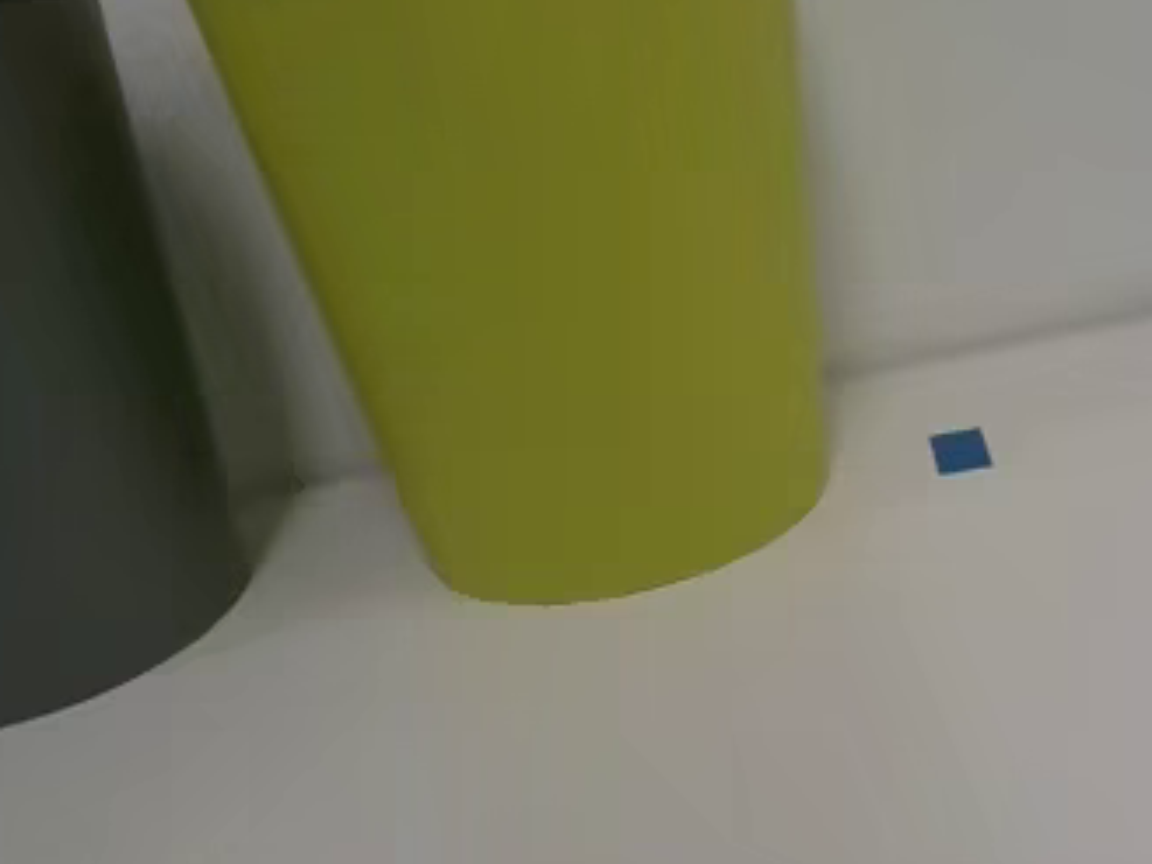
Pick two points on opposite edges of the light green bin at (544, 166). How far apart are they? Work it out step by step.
Actual size ≈ 16.6 cm
Edge pixels: (312, 286), (798, 140)
Size in pixels = √((798 - 312)² + (286 - 140)²) = 507 px
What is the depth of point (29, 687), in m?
0.49
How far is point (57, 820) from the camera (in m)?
0.42
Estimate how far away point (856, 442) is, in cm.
54.0
